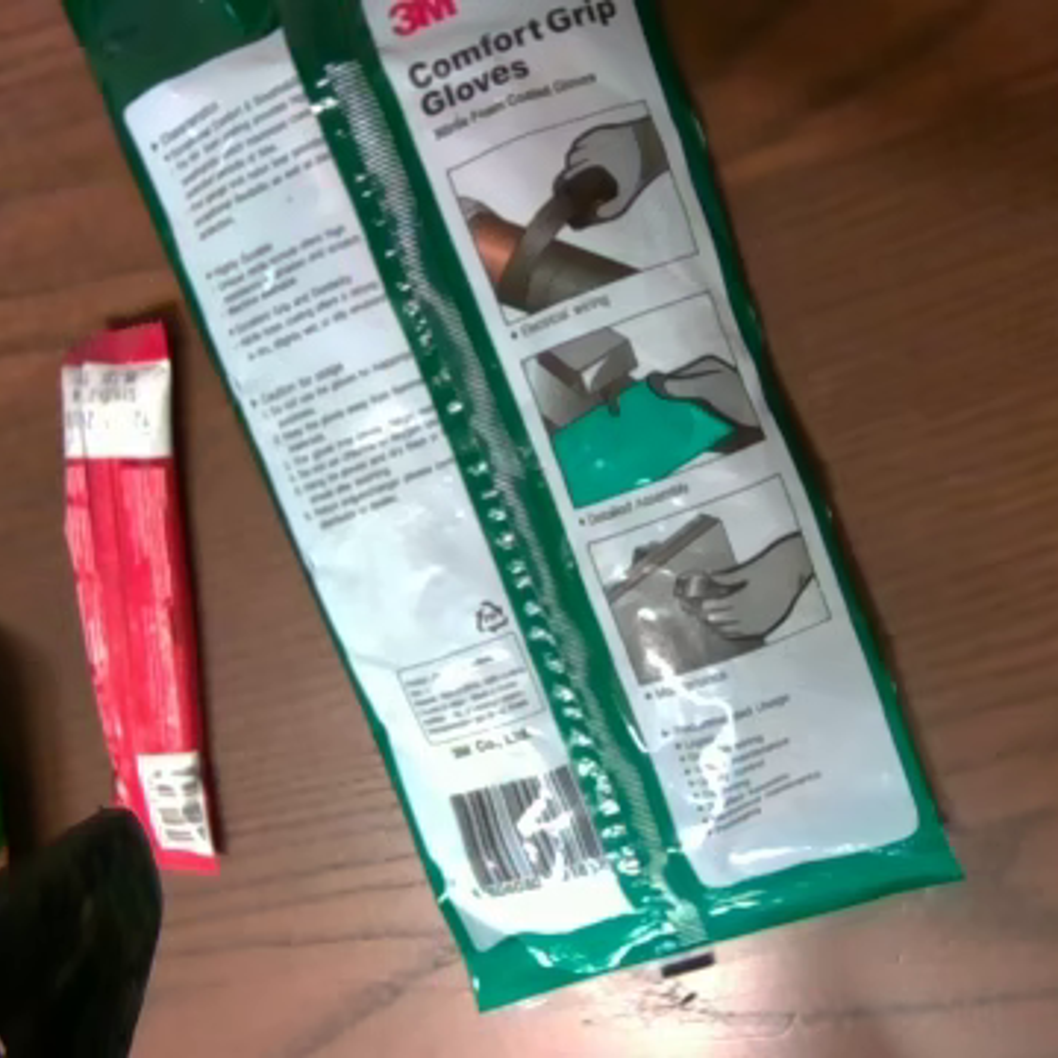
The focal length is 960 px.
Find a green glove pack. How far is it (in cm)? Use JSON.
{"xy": [421, 166], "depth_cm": 22.5}
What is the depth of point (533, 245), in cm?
22.5
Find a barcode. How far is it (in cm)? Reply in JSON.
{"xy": [533, 847], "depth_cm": 25.5}
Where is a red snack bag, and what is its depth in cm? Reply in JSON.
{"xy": [113, 380], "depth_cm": 24.5}
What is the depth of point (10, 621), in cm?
27.3
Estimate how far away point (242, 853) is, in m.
0.28
